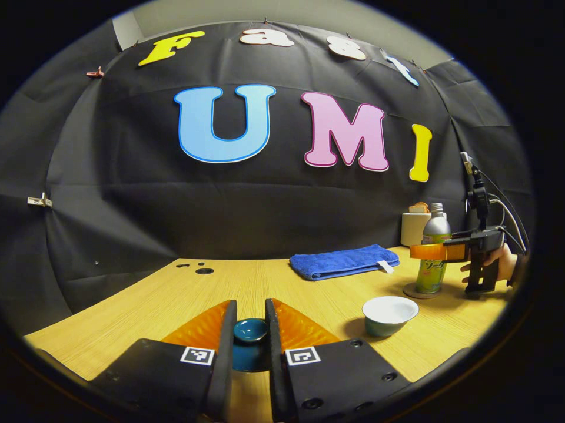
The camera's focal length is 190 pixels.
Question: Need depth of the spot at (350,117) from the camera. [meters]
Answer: Around 0.604 m.

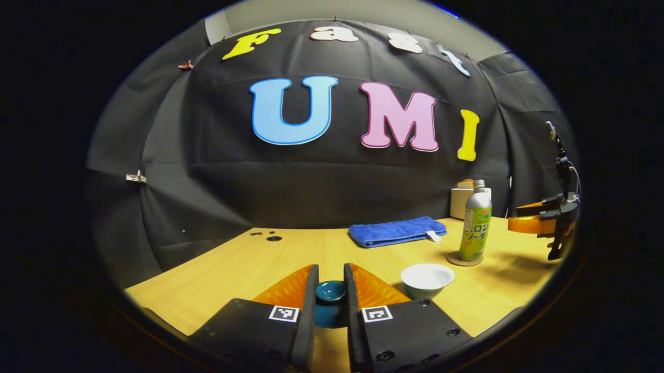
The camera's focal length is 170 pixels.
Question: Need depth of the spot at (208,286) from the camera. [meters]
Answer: Around 0.185 m.

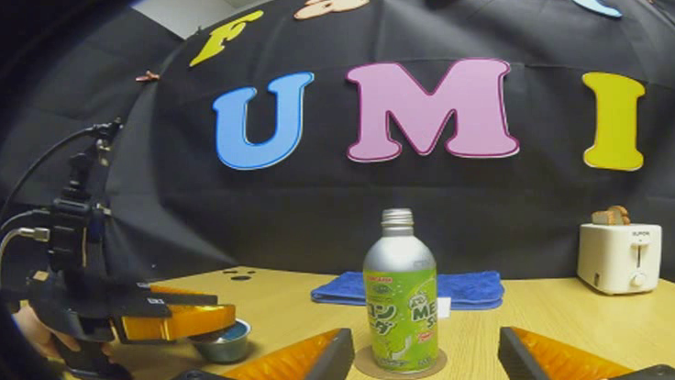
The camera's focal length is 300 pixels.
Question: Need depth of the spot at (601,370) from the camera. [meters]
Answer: Around 0.054 m.

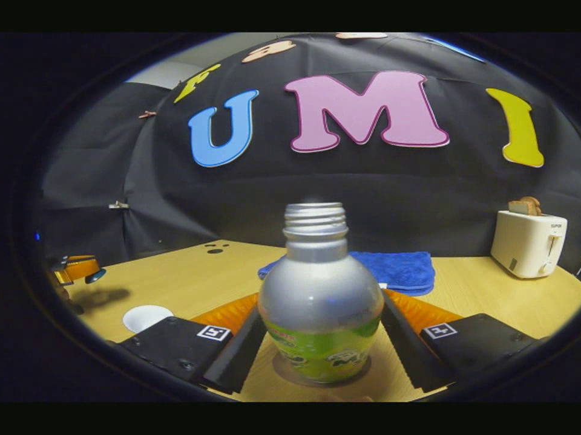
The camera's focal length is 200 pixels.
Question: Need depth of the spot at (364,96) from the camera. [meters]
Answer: Around 0.323 m.

